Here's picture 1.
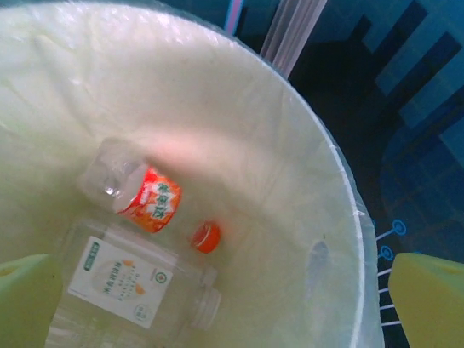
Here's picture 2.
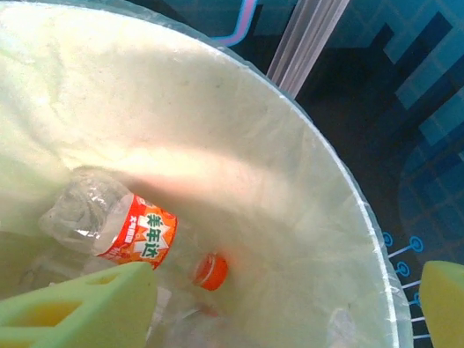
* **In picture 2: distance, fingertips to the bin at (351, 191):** 84mm
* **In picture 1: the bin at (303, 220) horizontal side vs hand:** Right
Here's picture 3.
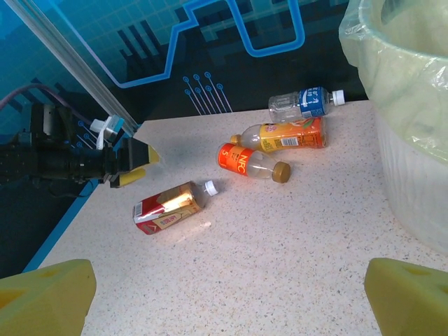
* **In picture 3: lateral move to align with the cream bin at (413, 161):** Right 180mm
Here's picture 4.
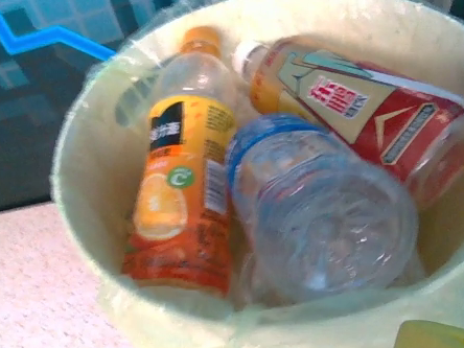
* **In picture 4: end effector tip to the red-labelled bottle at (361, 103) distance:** 196mm
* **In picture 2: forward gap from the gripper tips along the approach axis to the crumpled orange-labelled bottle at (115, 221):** 138mm
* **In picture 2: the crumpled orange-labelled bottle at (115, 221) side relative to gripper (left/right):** Left
